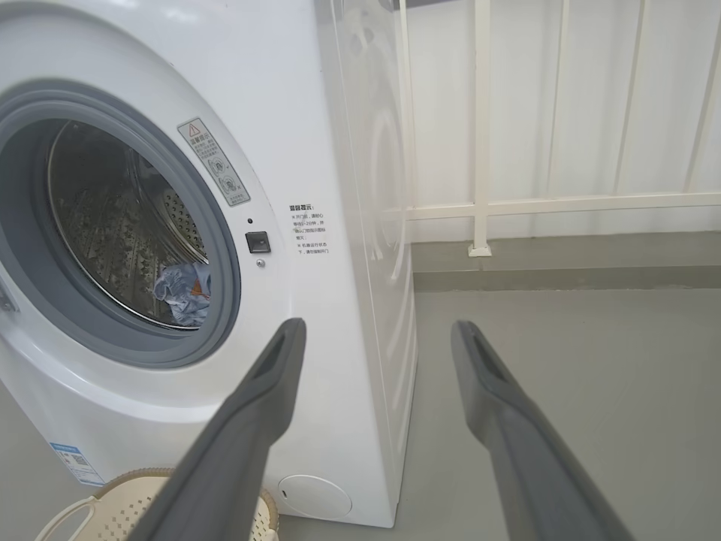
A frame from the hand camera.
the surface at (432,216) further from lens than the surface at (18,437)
yep
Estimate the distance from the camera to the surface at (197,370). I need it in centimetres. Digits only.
46.8
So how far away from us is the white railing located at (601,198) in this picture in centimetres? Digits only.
111.6
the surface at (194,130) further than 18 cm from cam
yep
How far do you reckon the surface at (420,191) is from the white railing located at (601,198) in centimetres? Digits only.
55.2
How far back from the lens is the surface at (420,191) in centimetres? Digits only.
125.7
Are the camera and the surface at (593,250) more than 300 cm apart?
nope
